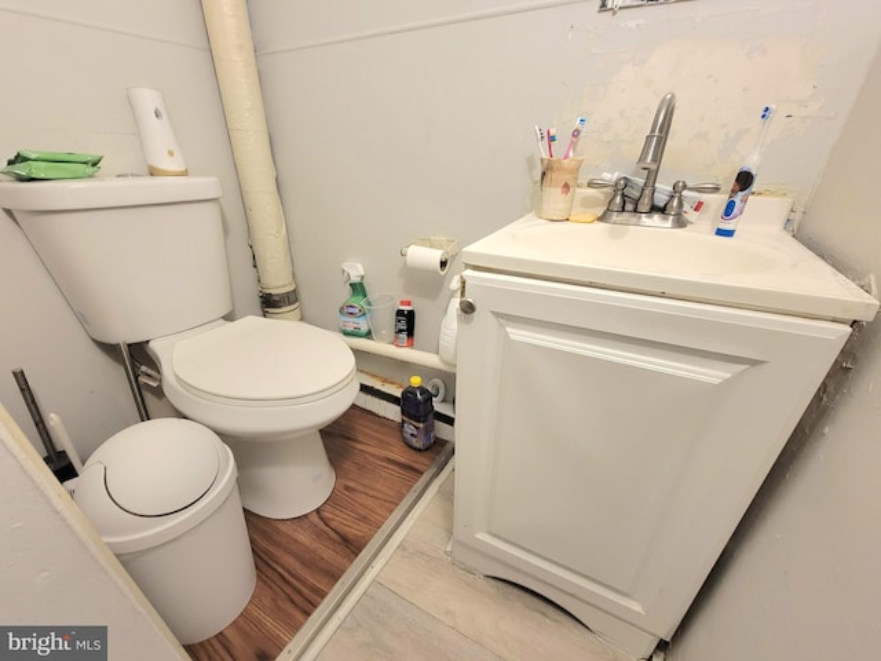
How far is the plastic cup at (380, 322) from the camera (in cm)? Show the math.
Opposite edges: (384, 293), (380, 342)
True span across the view ≈ 16.6 cm
Apparent span = √((384 - 380)² + (342 - 293)²) = 49 px
Focal length ≈ 370 px
Distance from the camera = focal length × true span / apparent span = 370 × 16.6 / 49 = 125.3 cm
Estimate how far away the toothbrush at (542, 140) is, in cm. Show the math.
Opposite edges: (538, 125), (544, 158)
True span across the view ≈ 7.5 cm
Apparent span = √((544 - 538)² + (158 - 125)²) = 34 px
Distance from the camera = focal length × true span / apparent span = 370 × 7.5 / 34 = 81.6 cm
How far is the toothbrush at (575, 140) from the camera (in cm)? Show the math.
Opposite edges: (583, 116), (566, 159)
True span across the view ≈ 9.6 cm
Apparent span = √((583 - 566)² + (159 - 116)²) = 46 px
Distance from the camera = focal length × true span / apparent span = 370 × 9.6 / 46 = 77.2 cm
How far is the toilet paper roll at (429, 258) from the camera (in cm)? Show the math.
Opposite edges: (404, 254), (449, 263)
True span across the view ≈ 12.7 cm
Apparent span = √((449 - 404)² + (263 - 254)²) = 46 px
Distance from the camera = focal length × true span / apparent span = 370 × 12.7 / 46 = 102.2 cm
